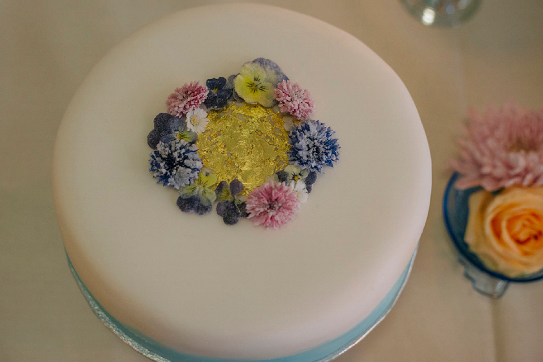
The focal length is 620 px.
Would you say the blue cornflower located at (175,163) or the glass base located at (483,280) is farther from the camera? Seen from the camera, of the blue cornflower located at (175,163) and the glass base located at (483,280) the further one is the glass base.
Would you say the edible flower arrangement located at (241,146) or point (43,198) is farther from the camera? Seen from the camera, of the edible flower arrangement located at (241,146) and point (43,198) the further one is point (43,198).
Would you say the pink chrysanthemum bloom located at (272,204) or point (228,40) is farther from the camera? Seen from the camera, of the pink chrysanthemum bloom located at (272,204) and point (228,40) the further one is point (228,40).
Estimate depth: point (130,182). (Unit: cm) Point (130,182) has a depth from the camera of 39.1 cm.
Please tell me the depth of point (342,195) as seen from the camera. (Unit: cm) The z-distance from the camera to point (342,195) is 39.2 cm.
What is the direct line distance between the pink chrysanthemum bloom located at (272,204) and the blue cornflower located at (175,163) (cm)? From the pink chrysanthemum bloom located at (272,204) to the blue cornflower located at (175,163) it is 6.5 cm.
